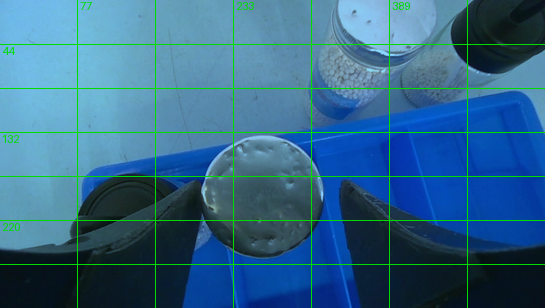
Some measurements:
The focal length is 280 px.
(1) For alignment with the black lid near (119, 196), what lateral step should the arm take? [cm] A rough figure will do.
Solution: Left 9 cm
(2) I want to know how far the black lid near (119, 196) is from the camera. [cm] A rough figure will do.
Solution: 16 cm
